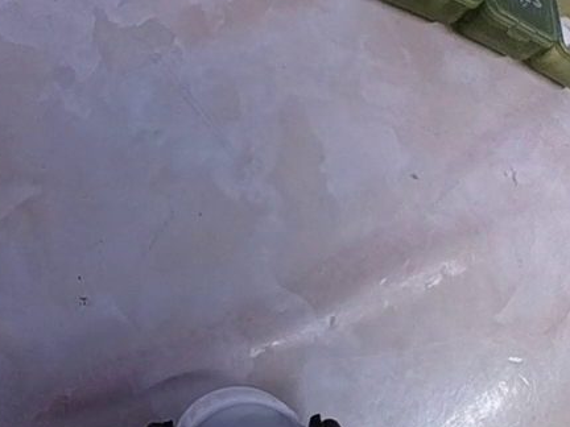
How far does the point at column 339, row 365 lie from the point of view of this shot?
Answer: about 10.9 cm
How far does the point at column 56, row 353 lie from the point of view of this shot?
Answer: about 9.4 cm
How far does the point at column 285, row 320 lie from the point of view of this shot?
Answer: about 10.8 cm
